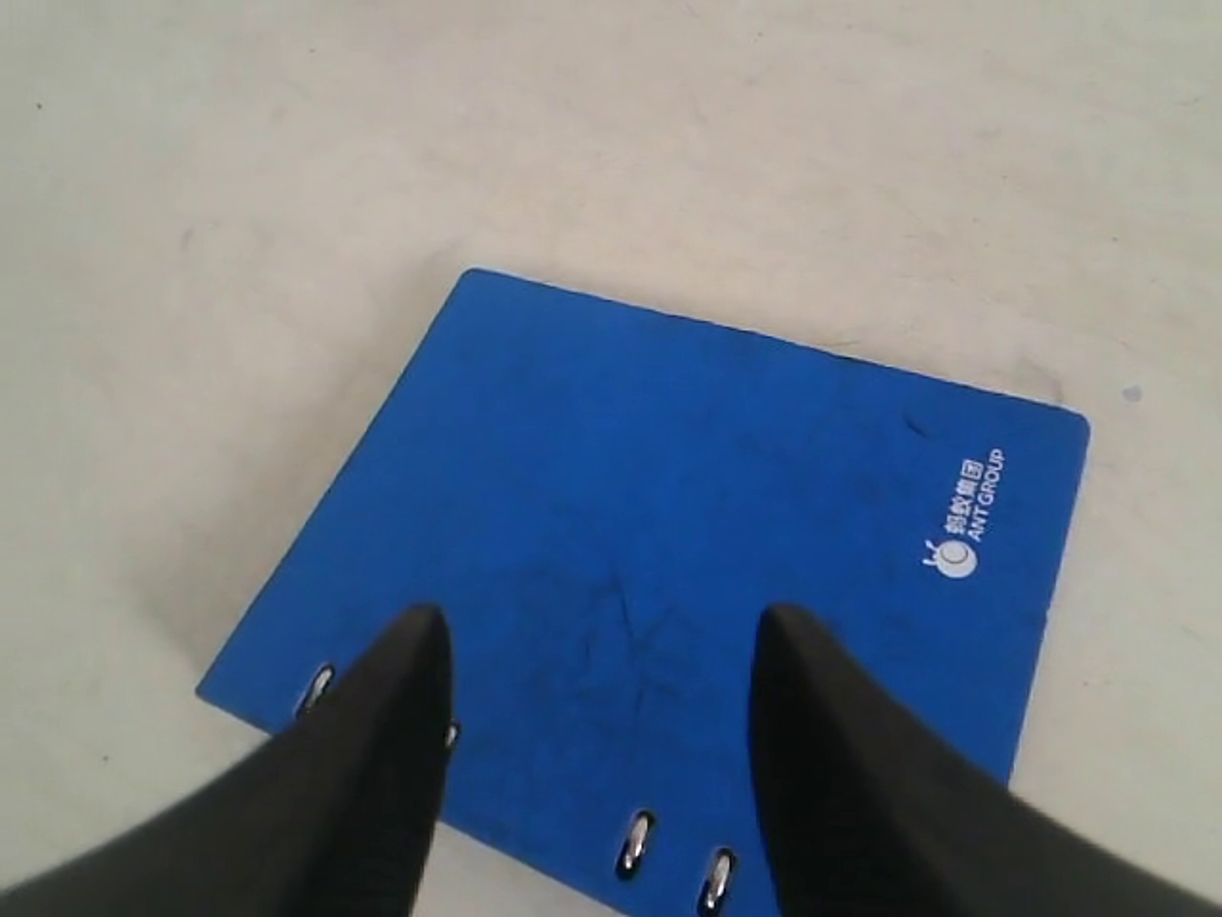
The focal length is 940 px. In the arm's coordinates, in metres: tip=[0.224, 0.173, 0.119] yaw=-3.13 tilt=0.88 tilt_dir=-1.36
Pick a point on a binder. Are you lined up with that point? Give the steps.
Binder: pixel (669, 480)
Spot straight below the gripper: (708, 787)
Offset right in the picture ≈ -0.008 m
Offset up in the picture ≈ 0.079 m
Picture right, in the arm's axes = (cos(yaw), sin(yaw)) = (cos(-3.13), sin(-3.13)) = (-1.000, -0.012)
Picture up, in the arm's axes = (-sin(yaw), cos(yaw)) = (0.012, -1.000)
Move = offset right × picture right + offset up × picture up = -0.008 × (-1.000, -0.012) + 0.079 × (0.012, -1.000) = (0.009, -0.079) m
Target = tip + move = (0.224, 0.173) + (0.009, -0.079) = (0.233, 0.094) m
Length of the move = √(0.009² + (-0.079)²) = 0.080 m
Lined up (within 0.02 m)? 0.080 ≥ 0.02, so no
